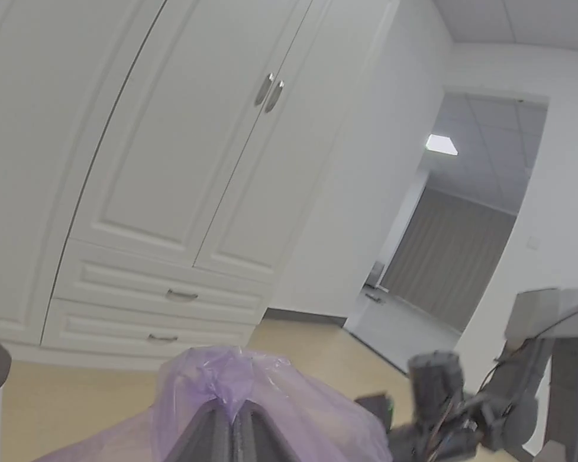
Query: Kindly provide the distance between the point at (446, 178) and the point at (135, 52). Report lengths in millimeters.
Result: roughly 6784mm
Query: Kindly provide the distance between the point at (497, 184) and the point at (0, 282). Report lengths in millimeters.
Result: roughly 6608mm
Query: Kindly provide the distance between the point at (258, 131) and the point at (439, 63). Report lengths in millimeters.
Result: roughly 2468mm
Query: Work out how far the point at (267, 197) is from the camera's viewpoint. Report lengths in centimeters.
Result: 104.8cm, roughly.
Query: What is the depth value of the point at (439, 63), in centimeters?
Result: About 250.5cm.
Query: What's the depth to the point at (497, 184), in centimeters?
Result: That's 521.1cm.
